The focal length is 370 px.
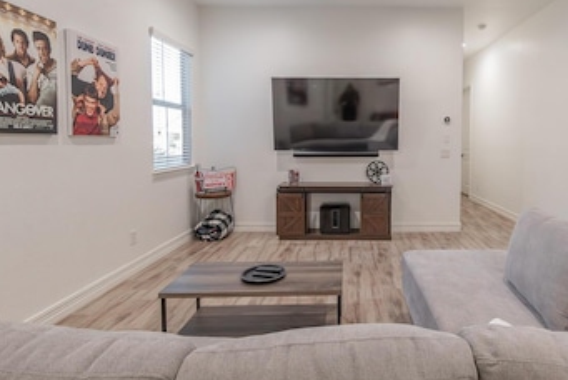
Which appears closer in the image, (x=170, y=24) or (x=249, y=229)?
(x=170, y=24)

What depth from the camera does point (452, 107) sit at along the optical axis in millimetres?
4192

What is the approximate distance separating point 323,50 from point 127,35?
2.11 metres

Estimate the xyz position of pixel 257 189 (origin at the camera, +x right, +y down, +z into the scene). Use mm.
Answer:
(-258, -41, 4845)

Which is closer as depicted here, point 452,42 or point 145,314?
point 145,314

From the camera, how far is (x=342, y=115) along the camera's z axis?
4.42 m

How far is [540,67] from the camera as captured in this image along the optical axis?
392cm

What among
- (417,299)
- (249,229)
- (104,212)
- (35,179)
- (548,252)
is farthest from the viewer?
(249,229)

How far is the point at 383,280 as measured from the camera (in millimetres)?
3093

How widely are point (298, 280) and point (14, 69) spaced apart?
2.01 meters

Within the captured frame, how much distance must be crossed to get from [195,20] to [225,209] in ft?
7.44

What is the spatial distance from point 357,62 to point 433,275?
3.14 metres

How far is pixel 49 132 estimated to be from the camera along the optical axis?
2684 mm

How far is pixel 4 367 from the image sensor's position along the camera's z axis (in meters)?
0.75

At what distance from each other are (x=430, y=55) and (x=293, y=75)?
5.56 feet

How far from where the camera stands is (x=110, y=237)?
10.9 ft

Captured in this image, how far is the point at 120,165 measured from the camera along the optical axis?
11.1ft

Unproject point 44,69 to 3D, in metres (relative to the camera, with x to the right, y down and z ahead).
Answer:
(-1.43, -0.78, 2.61)

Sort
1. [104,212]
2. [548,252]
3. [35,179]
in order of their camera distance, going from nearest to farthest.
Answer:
1. [548,252]
2. [35,179]
3. [104,212]

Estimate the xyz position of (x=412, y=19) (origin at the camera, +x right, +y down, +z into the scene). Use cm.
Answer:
(157, -208, 415)

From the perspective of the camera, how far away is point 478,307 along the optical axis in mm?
1621

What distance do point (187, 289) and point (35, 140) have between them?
138cm
